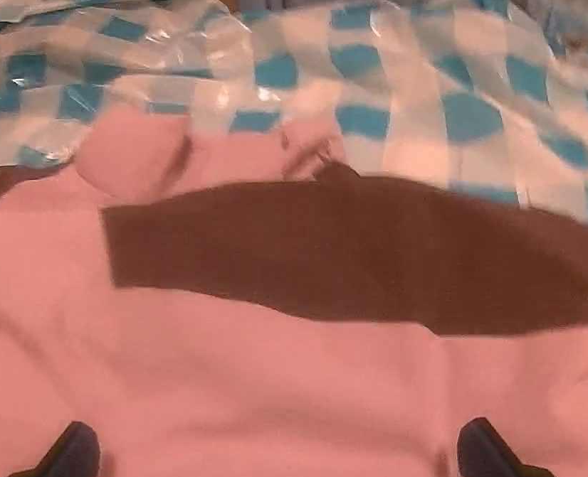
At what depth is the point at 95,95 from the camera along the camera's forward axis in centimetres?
49.3

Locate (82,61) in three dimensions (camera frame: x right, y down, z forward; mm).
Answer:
(-275, -247, 505)

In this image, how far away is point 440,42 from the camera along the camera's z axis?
1.443ft

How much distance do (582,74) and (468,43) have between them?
0.522 ft

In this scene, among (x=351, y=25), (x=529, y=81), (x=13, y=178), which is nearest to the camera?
(x=13, y=178)

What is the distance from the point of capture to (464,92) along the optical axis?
1.332ft

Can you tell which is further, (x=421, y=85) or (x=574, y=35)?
(x=574, y=35)

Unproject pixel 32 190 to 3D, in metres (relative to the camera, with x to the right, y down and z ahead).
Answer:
(-0.206, -0.045, 0.304)

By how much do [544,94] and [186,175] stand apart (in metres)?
0.37

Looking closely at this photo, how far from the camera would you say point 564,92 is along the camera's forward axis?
400 mm

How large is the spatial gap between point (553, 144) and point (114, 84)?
0.50 meters

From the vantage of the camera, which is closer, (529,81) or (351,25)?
(529,81)

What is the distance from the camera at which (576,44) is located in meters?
0.52

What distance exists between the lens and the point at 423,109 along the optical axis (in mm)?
410

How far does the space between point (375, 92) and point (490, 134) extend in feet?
0.45

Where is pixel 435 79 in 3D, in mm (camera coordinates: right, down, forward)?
(148, -171, 427)

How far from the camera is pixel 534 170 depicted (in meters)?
0.33

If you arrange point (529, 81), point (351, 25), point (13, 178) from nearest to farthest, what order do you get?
point (13, 178) < point (529, 81) < point (351, 25)

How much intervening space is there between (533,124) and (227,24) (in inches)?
15.82

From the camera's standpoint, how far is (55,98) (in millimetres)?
486

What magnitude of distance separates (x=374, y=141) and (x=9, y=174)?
12.73 inches

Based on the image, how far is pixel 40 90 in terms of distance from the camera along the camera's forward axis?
1.597ft
